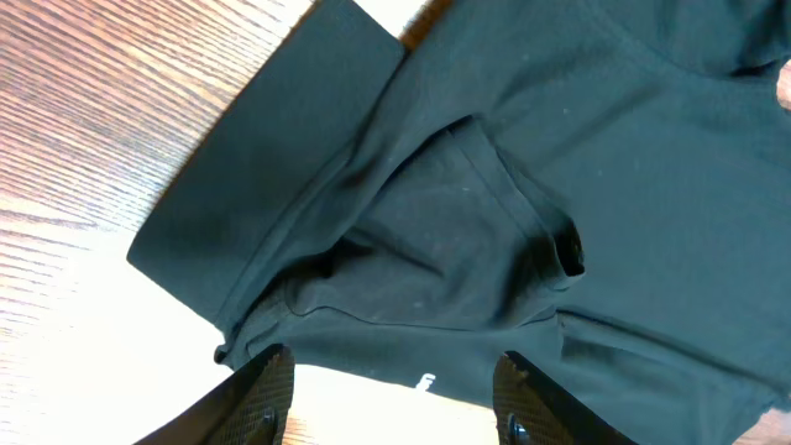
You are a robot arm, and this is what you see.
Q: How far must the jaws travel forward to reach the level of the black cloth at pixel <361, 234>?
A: about 14.7 cm
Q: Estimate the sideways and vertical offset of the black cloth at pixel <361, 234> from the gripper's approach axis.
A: left: 2.1 cm, down: 4.2 cm
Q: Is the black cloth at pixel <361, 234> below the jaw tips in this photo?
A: no
